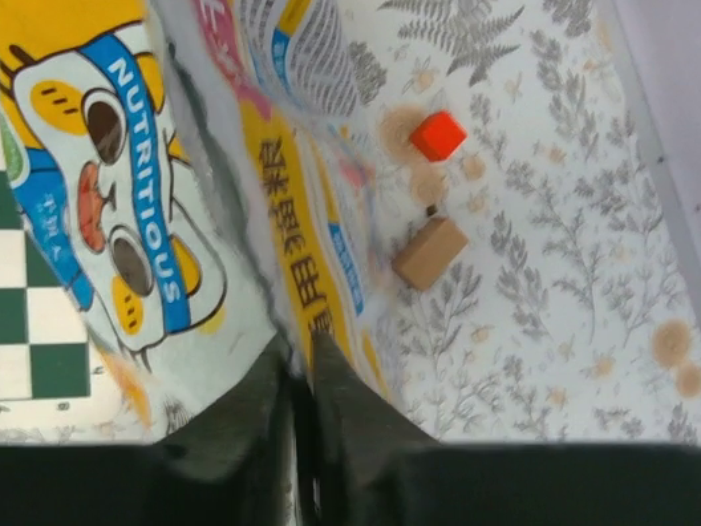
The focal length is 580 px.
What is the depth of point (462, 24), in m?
0.411
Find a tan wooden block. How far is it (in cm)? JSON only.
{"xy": [429, 253], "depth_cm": 40.0}
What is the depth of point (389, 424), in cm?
8.7
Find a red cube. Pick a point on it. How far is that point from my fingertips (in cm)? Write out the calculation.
Where the fingertips would meet: pixel (304, 343), depth: about 14.9 cm
Red cube: pixel (437, 136), depth: about 39.2 cm
Ahead = object depth - fingertip depth = 39.2 - 14.9 = 24.3 cm
Right of the fingertips: about 9.0 cm
Down from the fingertips: about -11.1 cm
Distance = sqrt(ahead^2 + right^2 + down^2) = sqrt(24.3^2 + 9.0^2 + (-11.1)^2) = 28.2 cm
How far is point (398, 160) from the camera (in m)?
0.412
